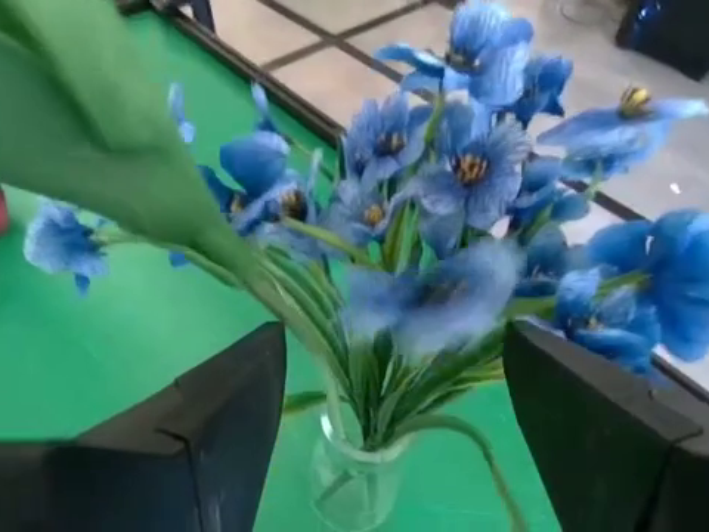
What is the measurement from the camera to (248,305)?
41.8cm

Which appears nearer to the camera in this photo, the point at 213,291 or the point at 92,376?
the point at 92,376

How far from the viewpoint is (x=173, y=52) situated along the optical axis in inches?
25.67

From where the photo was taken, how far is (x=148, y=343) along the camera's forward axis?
1.277 ft

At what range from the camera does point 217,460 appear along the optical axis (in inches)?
2.57

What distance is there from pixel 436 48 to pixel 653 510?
2.544 m

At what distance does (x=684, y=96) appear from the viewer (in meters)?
2.215

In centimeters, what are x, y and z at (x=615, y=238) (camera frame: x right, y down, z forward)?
(6.9, -0.7, 12.8)

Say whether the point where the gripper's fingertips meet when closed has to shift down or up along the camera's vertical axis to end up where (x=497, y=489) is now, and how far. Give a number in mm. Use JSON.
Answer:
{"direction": "down", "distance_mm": 139}

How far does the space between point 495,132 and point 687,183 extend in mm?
2151

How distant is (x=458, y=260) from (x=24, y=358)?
384 mm

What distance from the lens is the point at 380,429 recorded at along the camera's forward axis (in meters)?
0.183

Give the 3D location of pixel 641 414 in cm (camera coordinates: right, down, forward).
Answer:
(3.9, 2.0, 6.5)

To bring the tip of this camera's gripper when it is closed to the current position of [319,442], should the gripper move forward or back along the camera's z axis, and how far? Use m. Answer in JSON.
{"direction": "forward", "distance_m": 0.240}

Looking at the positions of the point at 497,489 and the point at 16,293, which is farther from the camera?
the point at 16,293

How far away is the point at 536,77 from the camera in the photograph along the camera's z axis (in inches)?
4.84

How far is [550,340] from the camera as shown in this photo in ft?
0.299

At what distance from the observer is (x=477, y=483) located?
33.9 cm

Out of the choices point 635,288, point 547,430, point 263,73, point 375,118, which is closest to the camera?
point 547,430

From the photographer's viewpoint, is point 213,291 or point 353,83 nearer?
point 213,291

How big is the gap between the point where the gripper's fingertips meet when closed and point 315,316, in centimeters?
5.1

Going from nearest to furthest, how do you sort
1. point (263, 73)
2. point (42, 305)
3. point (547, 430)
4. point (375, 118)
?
point (547, 430) → point (375, 118) → point (42, 305) → point (263, 73)

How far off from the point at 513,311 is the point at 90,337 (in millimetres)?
369

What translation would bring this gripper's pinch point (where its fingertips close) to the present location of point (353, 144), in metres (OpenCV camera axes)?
(-0.009, -0.055, 0.037)

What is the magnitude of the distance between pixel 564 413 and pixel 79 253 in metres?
0.148

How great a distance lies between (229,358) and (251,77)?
592 millimetres

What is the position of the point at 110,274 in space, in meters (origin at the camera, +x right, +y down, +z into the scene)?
(-0.220, 0.007, 0.427)
